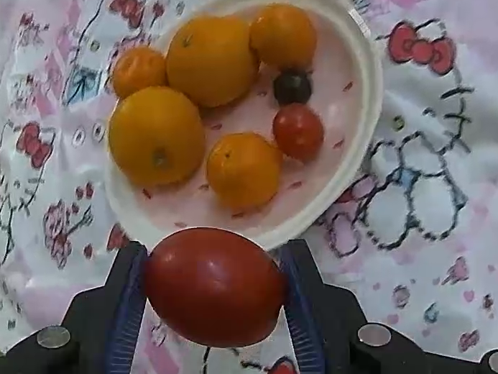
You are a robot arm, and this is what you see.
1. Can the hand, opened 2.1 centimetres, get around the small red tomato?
No.
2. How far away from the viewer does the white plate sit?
23.5 centimetres.
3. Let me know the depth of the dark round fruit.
26.7 centimetres.
